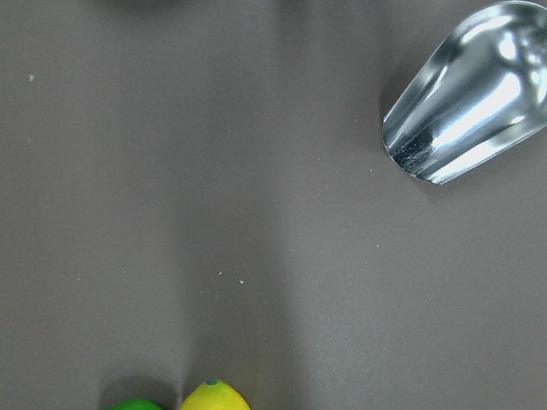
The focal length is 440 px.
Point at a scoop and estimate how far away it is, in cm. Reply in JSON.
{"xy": [483, 90], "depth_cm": 32.6}
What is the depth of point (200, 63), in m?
0.360
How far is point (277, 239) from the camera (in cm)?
36.5
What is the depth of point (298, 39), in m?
0.355
